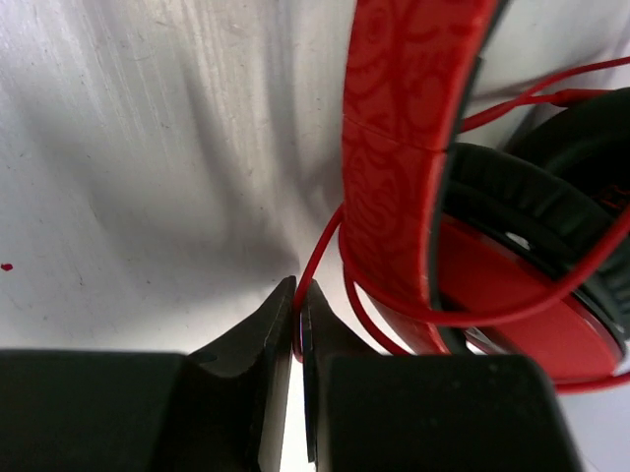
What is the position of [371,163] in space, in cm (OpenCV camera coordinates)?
(1.2, -1.6, 7.9)

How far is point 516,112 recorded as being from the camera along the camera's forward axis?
0.528 feet

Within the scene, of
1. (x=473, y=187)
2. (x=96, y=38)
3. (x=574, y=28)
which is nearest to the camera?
(x=96, y=38)

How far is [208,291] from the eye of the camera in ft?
0.457

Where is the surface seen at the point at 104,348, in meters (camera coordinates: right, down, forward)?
(-0.073, 0.037, 0.133)

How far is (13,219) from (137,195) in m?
0.029

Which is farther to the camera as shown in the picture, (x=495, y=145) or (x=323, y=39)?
(x=495, y=145)

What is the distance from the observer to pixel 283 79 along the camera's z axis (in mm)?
106

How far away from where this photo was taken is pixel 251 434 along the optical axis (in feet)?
0.180

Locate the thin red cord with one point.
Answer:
(317, 251)

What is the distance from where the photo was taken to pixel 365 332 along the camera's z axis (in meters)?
0.210

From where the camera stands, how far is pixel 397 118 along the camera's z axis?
6.9cm

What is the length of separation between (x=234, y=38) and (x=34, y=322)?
0.329ft

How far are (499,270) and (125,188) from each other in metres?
0.100

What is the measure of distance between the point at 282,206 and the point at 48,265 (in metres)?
0.071

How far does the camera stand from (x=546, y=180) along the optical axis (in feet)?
0.308

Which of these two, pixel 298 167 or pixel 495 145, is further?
pixel 495 145

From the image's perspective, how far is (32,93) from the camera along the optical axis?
0.082 metres
